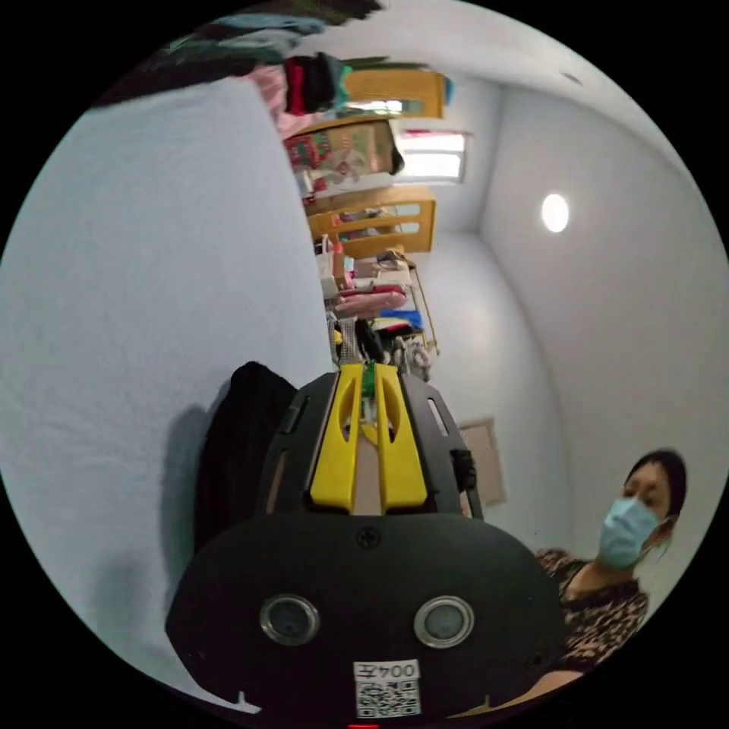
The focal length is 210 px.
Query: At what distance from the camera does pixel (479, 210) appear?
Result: 2.81 metres
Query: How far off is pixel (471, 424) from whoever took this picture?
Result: 2.24 metres
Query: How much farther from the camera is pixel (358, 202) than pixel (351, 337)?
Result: 0.74 metres
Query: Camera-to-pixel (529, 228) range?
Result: 1.94 metres
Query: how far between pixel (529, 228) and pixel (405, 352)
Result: 2.42 metres
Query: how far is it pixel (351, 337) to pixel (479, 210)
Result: 3.44 metres
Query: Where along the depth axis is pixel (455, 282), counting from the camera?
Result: 2.93 metres
